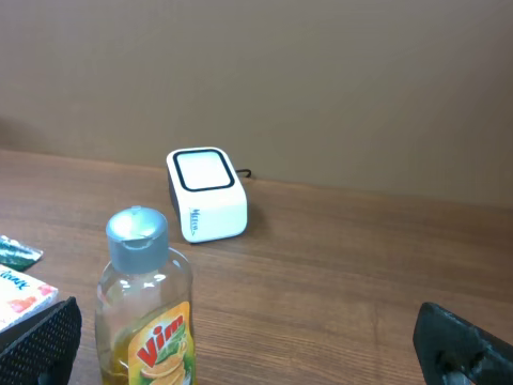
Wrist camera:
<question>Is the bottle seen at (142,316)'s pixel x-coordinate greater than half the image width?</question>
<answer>no</answer>
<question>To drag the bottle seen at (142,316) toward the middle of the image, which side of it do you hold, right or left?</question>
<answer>right</answer>
